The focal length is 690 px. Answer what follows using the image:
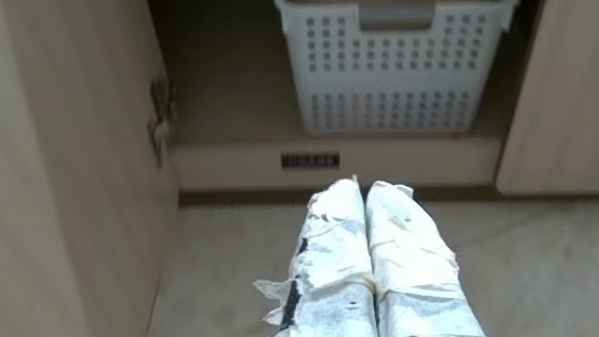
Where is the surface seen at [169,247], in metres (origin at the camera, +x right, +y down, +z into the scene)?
(-0.169, 0.104, 0.889)

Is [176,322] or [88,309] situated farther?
[176,322]

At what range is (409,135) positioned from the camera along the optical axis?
893 millimetres

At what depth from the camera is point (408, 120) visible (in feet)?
2.867

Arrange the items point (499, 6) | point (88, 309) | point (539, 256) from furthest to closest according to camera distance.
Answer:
point (539, 256) > point (499, 6) > point (88, 309)

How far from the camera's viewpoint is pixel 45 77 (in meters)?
0.528

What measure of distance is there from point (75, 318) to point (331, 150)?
0.374 m

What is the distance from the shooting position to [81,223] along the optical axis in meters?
0.589

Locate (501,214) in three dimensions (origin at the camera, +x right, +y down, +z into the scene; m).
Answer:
(0.264, 0.062, 0.895)

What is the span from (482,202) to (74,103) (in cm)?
55.0

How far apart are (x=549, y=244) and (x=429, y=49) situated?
0.296 metres

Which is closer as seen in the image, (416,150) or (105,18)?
(105,18)

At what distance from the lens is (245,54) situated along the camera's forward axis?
3.253 feet

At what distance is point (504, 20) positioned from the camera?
743 mm

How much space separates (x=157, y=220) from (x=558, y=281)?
0.486 m

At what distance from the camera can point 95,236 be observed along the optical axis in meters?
0.618

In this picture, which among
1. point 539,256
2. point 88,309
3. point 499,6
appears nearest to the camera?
point 88,309

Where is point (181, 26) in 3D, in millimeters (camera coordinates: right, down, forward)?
(-176, -208, 1053)

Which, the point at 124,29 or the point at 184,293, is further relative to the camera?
the point at 184,293

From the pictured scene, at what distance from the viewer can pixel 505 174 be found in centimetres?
83.0

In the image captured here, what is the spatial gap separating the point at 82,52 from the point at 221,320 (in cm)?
36.7

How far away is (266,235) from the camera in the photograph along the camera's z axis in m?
0.894

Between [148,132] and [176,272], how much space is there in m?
0.200
